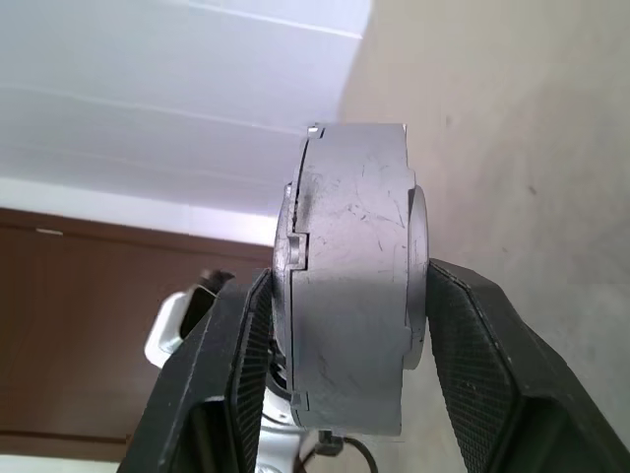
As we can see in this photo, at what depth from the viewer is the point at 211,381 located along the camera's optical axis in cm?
6.2

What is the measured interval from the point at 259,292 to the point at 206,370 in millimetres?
24

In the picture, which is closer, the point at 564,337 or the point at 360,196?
the point at 360,196

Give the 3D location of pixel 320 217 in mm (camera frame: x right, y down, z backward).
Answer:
(3, -5, -96)

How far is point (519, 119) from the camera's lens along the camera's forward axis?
0.177 metres

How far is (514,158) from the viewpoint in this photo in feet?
0.578

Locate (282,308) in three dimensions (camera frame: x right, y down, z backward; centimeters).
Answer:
(-0.7, 1.8, -9.4)

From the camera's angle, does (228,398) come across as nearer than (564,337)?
Yes

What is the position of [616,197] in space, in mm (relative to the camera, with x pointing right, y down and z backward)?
(96, -12, -119)

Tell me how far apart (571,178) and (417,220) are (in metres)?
0.083

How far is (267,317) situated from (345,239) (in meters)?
0.026

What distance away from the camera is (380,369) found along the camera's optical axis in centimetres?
9.3

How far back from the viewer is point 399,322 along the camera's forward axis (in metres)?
0.088

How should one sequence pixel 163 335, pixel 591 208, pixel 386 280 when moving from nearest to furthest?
pixel 386 280 → pixel 591 208 → pixel 163 335

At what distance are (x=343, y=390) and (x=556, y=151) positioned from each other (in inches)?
4.95

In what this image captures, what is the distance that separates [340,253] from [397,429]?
0.052 metres

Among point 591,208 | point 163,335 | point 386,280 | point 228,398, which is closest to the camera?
point 228,398

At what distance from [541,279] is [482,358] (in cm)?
10.0

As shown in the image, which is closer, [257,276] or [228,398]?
[228,398]

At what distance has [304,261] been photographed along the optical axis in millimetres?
92

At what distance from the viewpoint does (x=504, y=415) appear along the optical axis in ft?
0.200

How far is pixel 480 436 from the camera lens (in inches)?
2.66

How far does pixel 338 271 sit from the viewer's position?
3.57 inches
